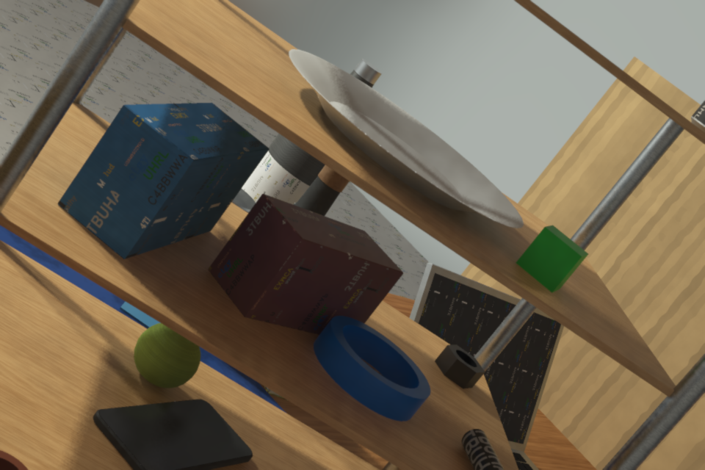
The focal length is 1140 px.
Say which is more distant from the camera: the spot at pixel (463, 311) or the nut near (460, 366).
spot at pixel (463, 311)

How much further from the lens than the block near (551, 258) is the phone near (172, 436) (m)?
0.13

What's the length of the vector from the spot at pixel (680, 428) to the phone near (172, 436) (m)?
0.93

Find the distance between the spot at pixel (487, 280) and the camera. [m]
1.89

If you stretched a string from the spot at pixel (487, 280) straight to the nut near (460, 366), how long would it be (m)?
0.84

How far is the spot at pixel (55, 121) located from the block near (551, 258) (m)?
0.37

